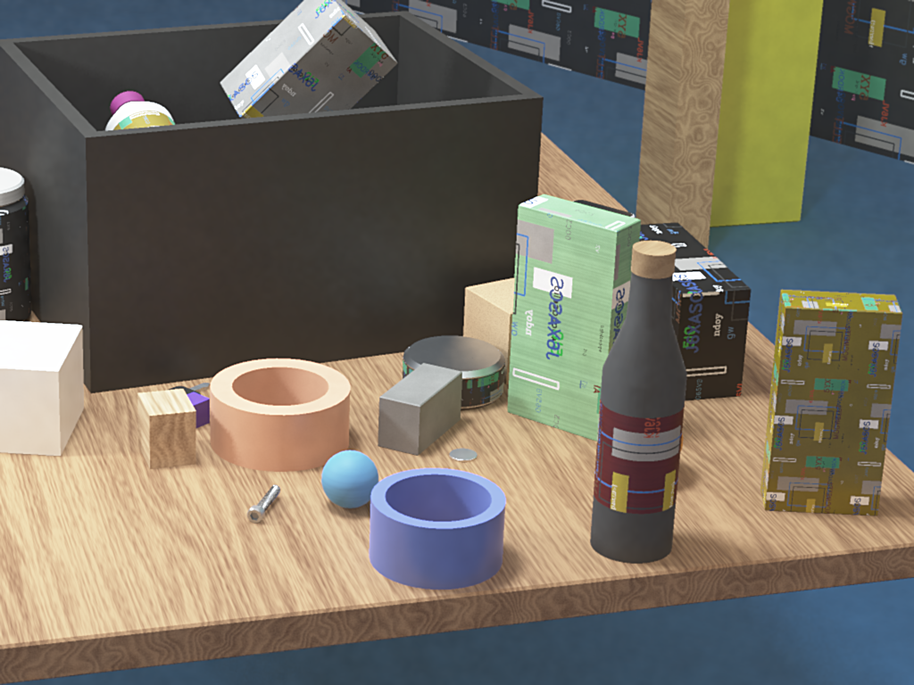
Input: how about the box at 567,309, is it farther than 12 ft from the camera
Output: No.
Input: Estimate how far the block at 166,428 lies from pixel 171,238 in the physical scene. Report lengths in feet.
Output: Approximately 0.6 ft.
Input: Which lies at the greater depth: pixel 671,211 or the block at 166,428?
Output: Pixel 671,211.
Input: Depth reading at the can at 466,359? Report lengths in feet.
Output: Approximately 6.3 ft.
